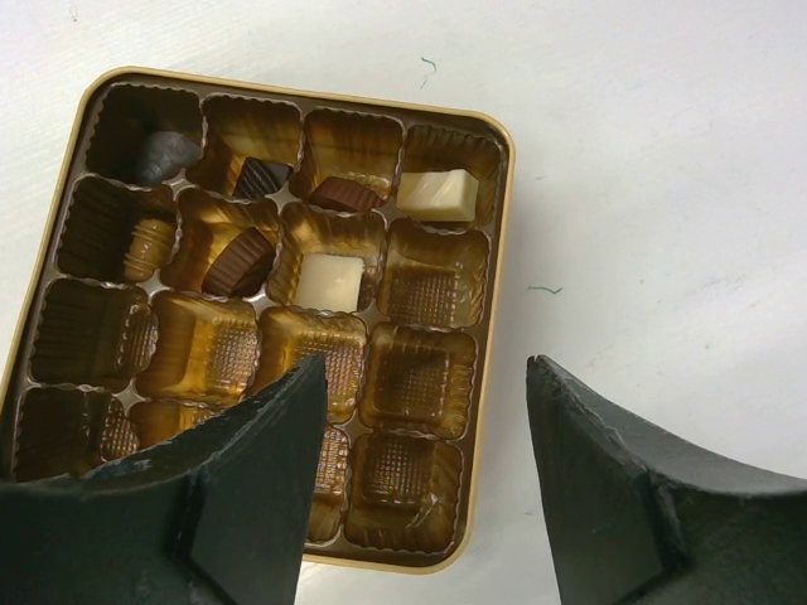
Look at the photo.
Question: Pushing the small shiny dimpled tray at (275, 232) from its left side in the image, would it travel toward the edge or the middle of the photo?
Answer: the middle

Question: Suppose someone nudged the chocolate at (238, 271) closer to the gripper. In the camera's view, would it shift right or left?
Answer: right

